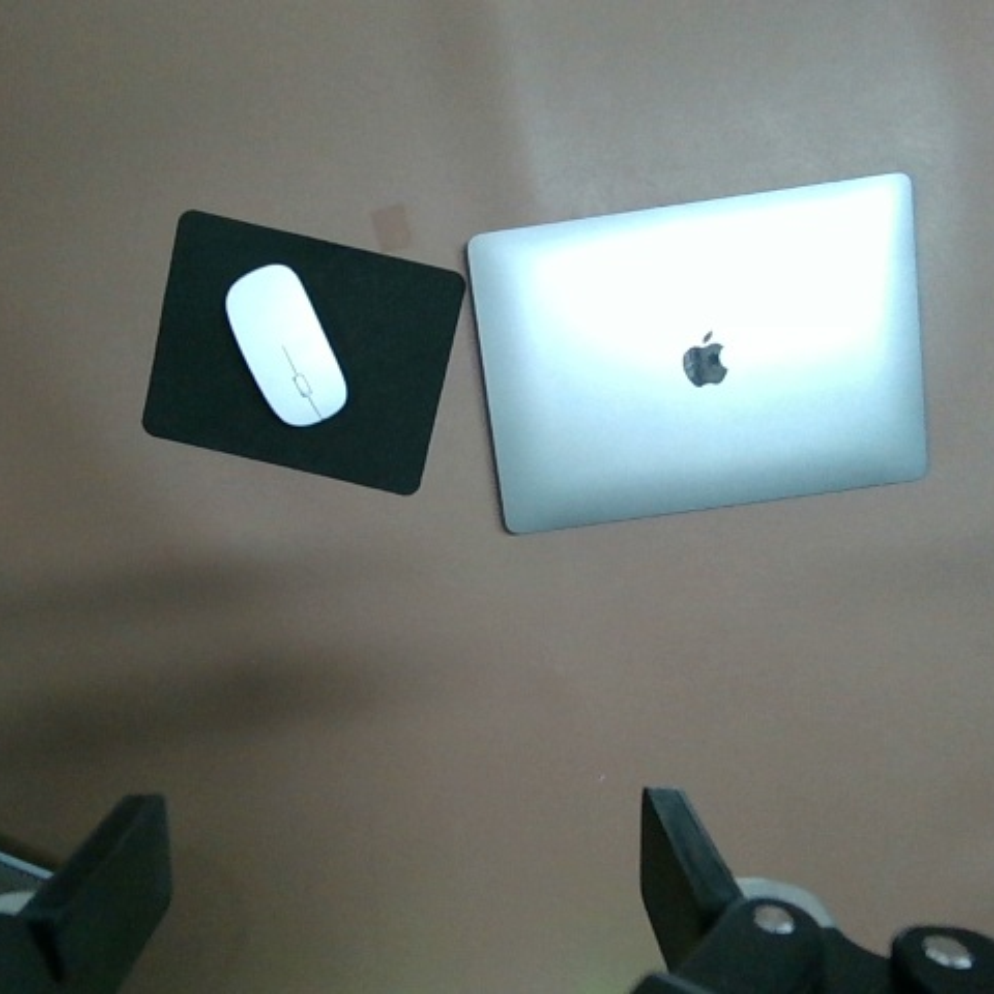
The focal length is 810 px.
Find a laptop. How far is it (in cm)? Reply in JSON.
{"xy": [690, 357], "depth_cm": 55.7}
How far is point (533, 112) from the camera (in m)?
0.541
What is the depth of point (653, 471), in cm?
57.0
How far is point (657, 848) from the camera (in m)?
0.136
